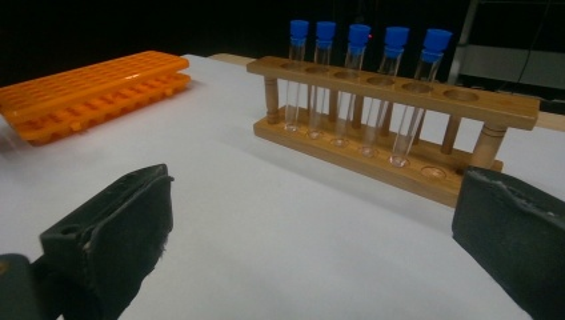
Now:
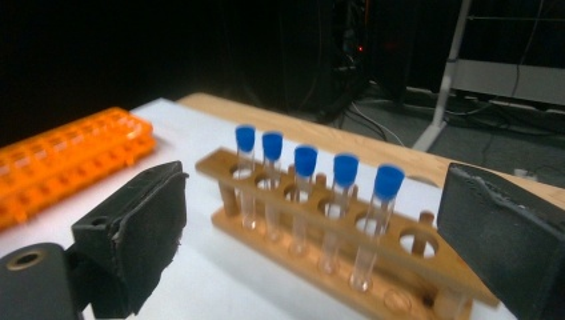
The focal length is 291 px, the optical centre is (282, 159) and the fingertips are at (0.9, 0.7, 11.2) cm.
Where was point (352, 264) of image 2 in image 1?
[390, 151]
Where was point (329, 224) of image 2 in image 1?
[380, 90]
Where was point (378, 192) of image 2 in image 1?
[425, 50]
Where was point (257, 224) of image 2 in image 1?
[298, 128]
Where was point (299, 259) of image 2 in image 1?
[340, 148]
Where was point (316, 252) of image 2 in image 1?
[356, 144]
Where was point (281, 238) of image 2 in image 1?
[322, 136]
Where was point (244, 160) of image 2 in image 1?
[294, 55]
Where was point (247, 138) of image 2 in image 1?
[301, 26]
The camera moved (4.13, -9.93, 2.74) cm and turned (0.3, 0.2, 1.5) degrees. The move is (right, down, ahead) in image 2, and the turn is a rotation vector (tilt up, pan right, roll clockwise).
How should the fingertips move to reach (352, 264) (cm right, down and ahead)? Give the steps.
Match in image 1: (390, 151)
Lens distortion: small
Without the rotation = (390, 151) rotated by (-0.3, -0.2, -1.5) degrees = (389, 150)
Disparity in y = 150 - 264 = -114 px
Pixels from centre = 150 - 159 = -9 px
Depth = (focal length * move down - pixels from centre * move ahead) / disparity = (291 * (-9.93) - (-9) * 2.74) / (-114) = (-2889.63 - (-24.66)) / (-114) = -2864.97 / (-114) = 25.1 cm
Right of the camera = (x - centre x) * depth / focal length = (352 - 282) * 25.1 / 291 = 6.0 cm
Down from the camera = (y - centre y) * depth / focal length = (264 - 159) * 25.1 / 291 = 9.1 cm
Offset = (right, down, depth) - fingertips = (6.0, 9.1, 25.1) - (0.9, 0.7, 11.2) = (5.1, 8.4, 13.9) cm
Would the fingertips close on that exact spot? no
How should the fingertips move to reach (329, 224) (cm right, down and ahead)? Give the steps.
Match in image 1: (380, 90)
Lens distortion: small
Without the rotation = (380, 90) rotated by (-0.3, -0.2, -1.5) degrees = (377, 89)
Disparity in y = 89 - 224 = -135 px
Pixels from centre = 89 - 159 = -70 px
Depth = (focal length * move down - pixels from centre * move ahead) / disparity = (291 * (-9.93) - (-70) * 2.74) / (-135) = (-2889.63 - (-191.8)) / (-135) = -2697.83 / (-135) = 20.0 cm
Right of the camera = (x - centre x) * depth / focal length = (329 - 282) * 20.0 / 291 = 3.2 cm
Down from the camera = (y - centre y) * depth / focal length = (224 - 159) * 20.0 / 291 = 4.5 cm
Offset = (right, down, depth) - fingertips = (3.2, 4.5, 20.0) - (0.9, 0.7, 11.2) = (2.3, 3.8, 8.8) cm
Would the fingertips close on that exact spot? no
